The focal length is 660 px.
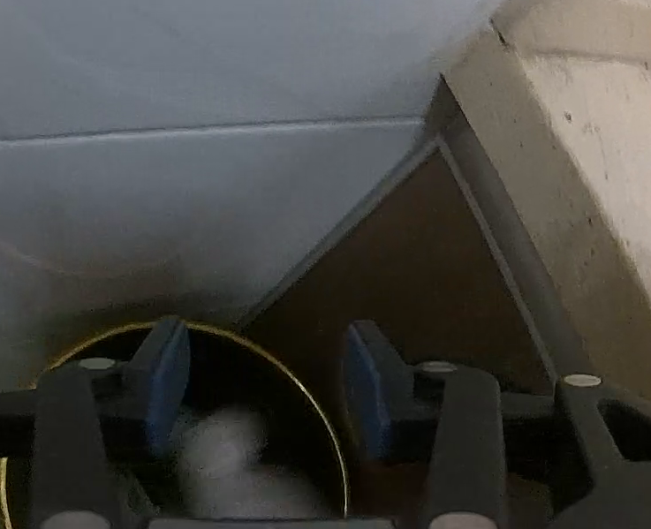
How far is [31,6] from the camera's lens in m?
0.169

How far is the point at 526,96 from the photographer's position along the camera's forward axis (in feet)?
0.870

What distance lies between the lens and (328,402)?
48.5 centimetres

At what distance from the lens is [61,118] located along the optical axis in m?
0.223

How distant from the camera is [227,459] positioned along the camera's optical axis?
52.0 centimetres

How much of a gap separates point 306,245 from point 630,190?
0.228 m

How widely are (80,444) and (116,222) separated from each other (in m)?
0.251

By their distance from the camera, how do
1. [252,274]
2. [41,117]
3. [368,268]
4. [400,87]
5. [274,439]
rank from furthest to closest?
[274,439], [252,274], [368,268], [400,87], [41,117]

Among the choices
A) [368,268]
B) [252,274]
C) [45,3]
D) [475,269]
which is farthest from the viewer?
[252,274]

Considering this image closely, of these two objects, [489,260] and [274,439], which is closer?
[489,260]

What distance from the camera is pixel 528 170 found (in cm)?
27.1

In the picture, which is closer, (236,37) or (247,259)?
(236,37)

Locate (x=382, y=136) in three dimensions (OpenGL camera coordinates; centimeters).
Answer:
(3.0, 6.6, -33.5)

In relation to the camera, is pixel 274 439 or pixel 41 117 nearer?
pixel 41 117

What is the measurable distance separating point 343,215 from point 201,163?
0.136 m

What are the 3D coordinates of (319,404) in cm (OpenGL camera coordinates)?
(-0.3, -9.9, -45.6)

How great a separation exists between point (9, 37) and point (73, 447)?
0.152m

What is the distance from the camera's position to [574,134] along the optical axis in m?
0.260

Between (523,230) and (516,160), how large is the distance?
37 mm

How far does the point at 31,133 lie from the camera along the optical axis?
0.223 metres

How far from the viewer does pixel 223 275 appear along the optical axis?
43.4 centimetres

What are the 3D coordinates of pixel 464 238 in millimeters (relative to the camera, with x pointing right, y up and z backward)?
(72, 12, -337)

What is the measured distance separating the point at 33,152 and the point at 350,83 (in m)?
0.137
